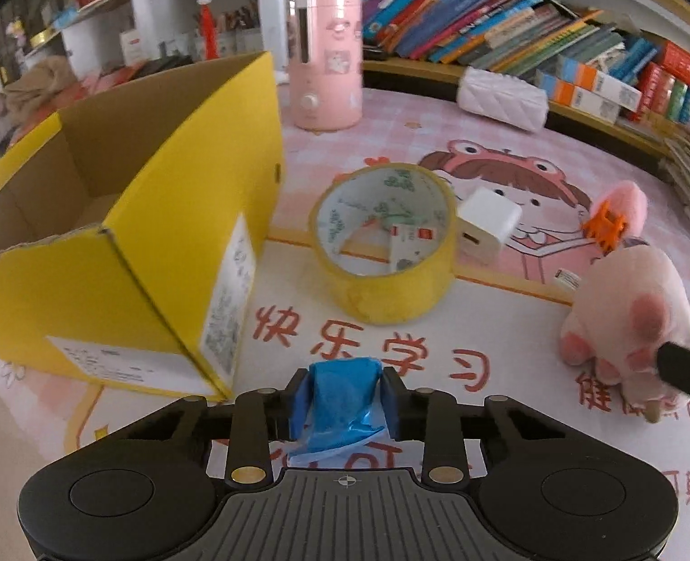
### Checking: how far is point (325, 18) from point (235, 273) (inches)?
10.8

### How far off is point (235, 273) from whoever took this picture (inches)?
6.9

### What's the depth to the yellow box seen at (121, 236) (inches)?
3.0

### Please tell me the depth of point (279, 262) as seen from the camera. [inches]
8.9

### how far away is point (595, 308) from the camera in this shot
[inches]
5.5

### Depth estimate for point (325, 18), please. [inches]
10.3

